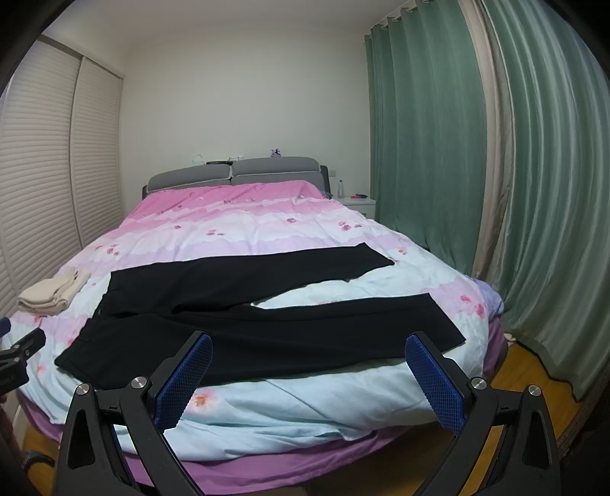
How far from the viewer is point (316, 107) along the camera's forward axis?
2229 mm

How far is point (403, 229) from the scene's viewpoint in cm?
204.7

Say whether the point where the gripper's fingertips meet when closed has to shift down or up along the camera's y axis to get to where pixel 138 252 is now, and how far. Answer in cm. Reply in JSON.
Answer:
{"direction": "up", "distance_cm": 7.6}

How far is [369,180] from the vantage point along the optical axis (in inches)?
103.79

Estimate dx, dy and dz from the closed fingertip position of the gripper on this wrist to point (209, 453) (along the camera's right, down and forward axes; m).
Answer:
(-0.135, 0.233, 0.100)

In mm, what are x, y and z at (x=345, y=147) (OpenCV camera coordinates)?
(459, -1299, 2449)

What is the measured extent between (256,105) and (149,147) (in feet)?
4.237

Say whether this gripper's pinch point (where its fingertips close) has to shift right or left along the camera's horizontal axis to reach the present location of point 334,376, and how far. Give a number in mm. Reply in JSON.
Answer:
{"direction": "right", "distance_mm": 49}

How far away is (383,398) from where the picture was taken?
349 mm

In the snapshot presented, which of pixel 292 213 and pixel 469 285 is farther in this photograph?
pixel 292 213

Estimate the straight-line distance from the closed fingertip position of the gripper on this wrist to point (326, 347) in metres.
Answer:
0.329

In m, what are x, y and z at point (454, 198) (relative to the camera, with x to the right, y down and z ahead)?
(1.070, -0.450, 1.406)

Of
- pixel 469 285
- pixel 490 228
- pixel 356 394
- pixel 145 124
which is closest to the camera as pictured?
pixel 356 394

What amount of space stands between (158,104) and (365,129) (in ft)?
8.021

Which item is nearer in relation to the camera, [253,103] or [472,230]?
[472,230]

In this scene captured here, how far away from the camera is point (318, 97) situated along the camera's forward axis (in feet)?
7.168

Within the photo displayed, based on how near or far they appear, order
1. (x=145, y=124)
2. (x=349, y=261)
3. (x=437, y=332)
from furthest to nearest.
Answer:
(x=145, y=124), (x=349, y=261), (x=437, y=332)

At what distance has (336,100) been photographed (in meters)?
2.219

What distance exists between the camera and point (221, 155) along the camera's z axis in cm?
224.3

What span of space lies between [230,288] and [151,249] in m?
0.515

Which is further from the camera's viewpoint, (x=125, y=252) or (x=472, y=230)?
(x=472, y=230)

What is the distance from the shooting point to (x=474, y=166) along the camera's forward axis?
3.819ft

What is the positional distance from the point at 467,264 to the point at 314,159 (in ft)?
5.836

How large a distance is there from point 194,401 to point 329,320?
1.084 ft

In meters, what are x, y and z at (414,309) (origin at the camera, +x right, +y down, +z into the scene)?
(0.266, 0.116, 0.524)

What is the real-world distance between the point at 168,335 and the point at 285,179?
1953 millimetres

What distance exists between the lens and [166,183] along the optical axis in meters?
1.943
